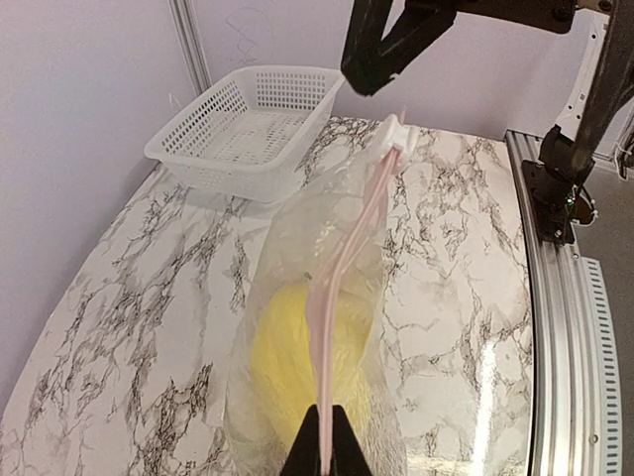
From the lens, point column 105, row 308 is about 42.6 cm away.
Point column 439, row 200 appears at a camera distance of 51.3 cm.
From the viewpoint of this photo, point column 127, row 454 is 29.7 cm away.
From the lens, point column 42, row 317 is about 41.7 cm away.
